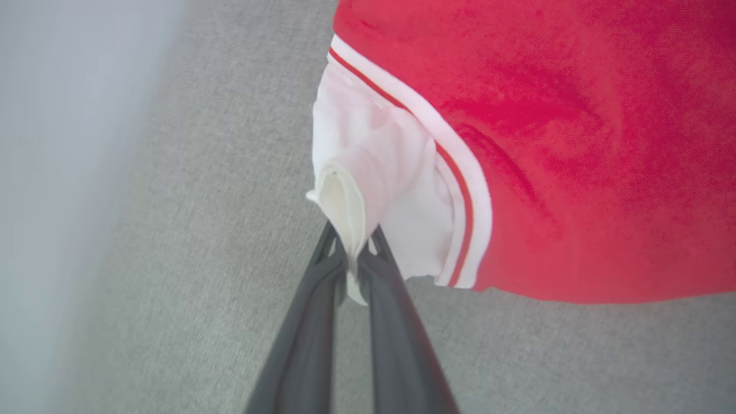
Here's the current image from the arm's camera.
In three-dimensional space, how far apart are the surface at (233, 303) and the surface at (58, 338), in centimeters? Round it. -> 36 centimeters
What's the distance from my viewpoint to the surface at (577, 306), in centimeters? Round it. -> 14 centimeters
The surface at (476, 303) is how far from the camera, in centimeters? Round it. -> 15 centimeters
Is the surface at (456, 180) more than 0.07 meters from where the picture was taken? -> Yes
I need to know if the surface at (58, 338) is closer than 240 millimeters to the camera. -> No
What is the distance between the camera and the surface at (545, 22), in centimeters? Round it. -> 14 centimeters
